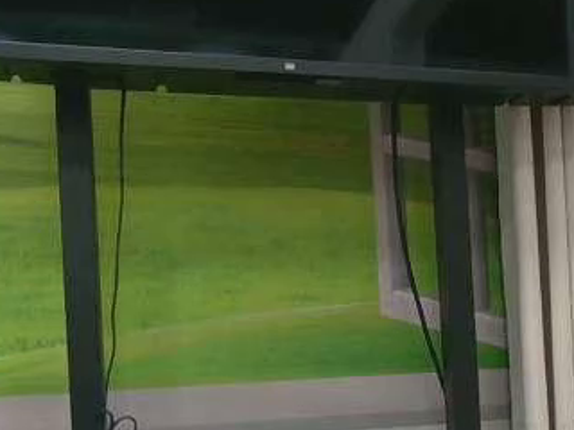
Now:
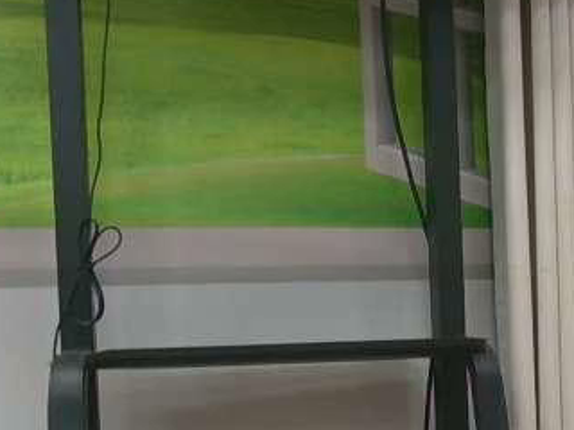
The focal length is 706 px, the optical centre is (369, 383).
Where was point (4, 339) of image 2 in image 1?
out of view
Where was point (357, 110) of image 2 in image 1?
[371, 258]
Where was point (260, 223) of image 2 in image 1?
[276, 375]
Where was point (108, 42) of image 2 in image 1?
[123, 204]
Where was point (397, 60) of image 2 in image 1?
[410, 205]
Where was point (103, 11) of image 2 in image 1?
[116, 175]
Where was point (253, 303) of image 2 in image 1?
out of view
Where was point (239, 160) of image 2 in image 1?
[253, 314]
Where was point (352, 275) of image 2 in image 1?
[368, 422]
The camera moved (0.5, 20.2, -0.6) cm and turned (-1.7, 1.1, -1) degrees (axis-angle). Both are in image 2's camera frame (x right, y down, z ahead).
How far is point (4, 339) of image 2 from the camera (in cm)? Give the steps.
In image 1: out of view, so can't triangulate
Depth by eye ≈ 100.7 cm
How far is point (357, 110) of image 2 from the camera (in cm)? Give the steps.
In image 1: (371, 258)
Lens distortion: small
Corrected for the turn = (371, 258) rotated by (1.7, -1.1, 1) degrees = (360, 236)
Disparity in y = 236 - 110 = 126 px
Pixels from centre = 236 - 383 = -147 px
Depth = (focal length * move down - pixels from centre * move ahead) / disparity = (706 * 20.2 - (-147) * (-0.6)) / 126 = (14261.2 - 88.2) / 126 = 14173 / 126 = 112.5 cm
